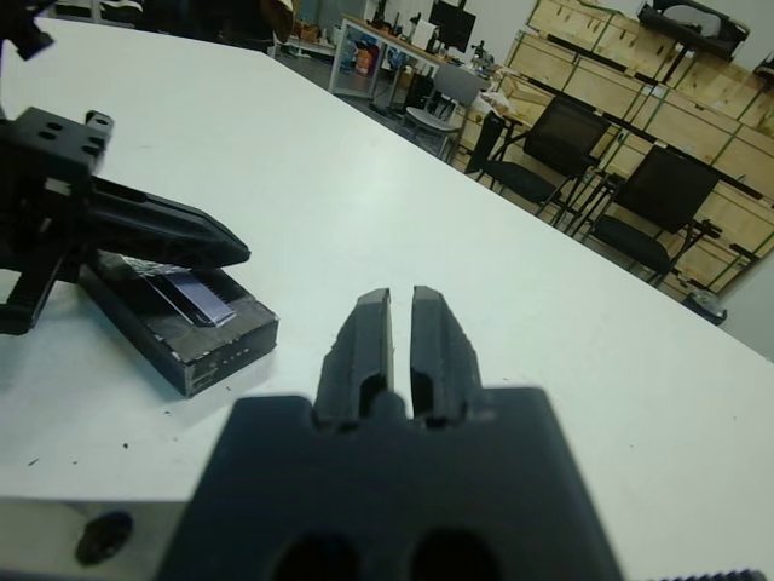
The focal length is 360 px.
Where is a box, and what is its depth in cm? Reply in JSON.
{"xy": [197, 326], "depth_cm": 18.3}
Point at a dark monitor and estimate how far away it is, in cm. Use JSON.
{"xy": [455, 23], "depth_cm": 317.8}
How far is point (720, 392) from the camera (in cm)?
37.5
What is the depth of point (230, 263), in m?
0.210
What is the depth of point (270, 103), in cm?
56.8
